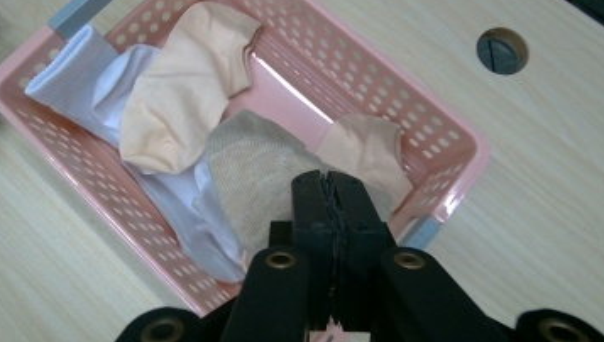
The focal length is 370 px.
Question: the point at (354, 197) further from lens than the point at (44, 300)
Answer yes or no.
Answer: No.

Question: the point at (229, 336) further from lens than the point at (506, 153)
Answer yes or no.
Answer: No.

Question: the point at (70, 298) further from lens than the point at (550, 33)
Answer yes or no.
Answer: No.

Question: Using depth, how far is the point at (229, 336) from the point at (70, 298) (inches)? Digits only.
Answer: 12.6

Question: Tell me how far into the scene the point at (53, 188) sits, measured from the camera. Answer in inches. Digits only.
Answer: 12.6

